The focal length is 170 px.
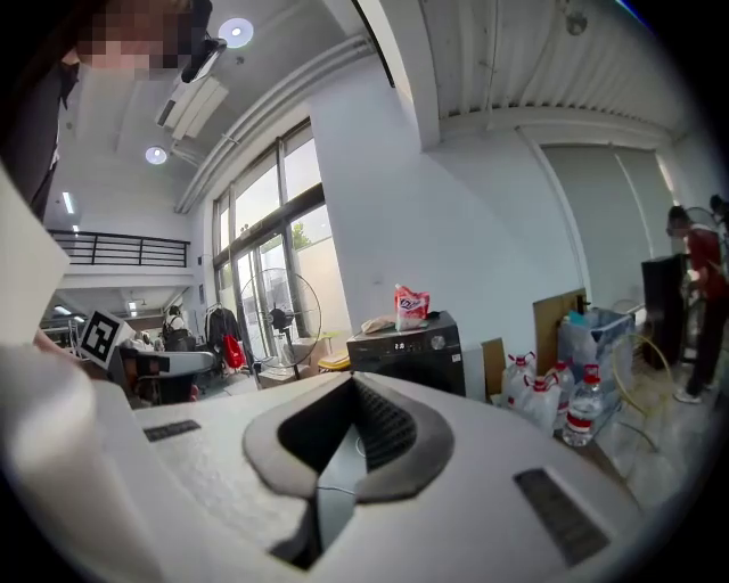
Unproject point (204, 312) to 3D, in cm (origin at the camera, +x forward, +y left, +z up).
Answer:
(315.6, 355.4, -54.1)

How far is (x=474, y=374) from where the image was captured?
43.32 inches

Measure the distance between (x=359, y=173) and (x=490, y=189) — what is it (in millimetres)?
1319

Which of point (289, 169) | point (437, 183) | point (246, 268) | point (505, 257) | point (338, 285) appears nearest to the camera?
point (505, 257)

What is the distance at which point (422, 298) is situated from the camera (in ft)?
3.069

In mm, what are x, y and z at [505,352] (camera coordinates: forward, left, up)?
(1225, -1307, -569)

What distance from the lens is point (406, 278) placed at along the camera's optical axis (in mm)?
1548

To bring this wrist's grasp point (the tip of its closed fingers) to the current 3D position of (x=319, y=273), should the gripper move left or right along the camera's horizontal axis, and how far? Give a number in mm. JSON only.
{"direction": "left", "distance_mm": 533}

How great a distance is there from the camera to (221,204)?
3403 mm

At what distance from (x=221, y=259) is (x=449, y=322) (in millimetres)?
4364

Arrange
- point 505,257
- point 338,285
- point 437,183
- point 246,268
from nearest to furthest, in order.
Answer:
1. point 505,257
2. point 437,183
3. point 338,285
4. point 246,268

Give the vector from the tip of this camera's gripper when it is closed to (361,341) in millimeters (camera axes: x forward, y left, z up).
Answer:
(799, -19, -227)

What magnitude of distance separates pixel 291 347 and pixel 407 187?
5.933 ft

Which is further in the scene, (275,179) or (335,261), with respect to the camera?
(275,179)

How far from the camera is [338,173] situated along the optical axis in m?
1.758

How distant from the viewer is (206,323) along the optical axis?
8.129ft

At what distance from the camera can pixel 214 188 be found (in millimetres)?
3158

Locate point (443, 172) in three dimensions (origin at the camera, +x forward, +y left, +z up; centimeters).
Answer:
(135.8, -79.8, 110.7)

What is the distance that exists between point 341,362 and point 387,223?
137.0 cm

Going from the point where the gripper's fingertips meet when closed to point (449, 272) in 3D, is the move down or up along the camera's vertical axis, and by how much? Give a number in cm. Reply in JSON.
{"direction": "up", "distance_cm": 19.6}

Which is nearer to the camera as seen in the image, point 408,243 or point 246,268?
point 408,243

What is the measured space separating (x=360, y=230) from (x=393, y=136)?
3.789 ft

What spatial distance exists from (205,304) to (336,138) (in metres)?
4.160

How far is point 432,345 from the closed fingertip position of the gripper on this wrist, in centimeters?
76.6

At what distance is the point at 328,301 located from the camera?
2.241 meters

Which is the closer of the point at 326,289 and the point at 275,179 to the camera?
the point at 326,289

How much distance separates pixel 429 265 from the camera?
146.5 cm
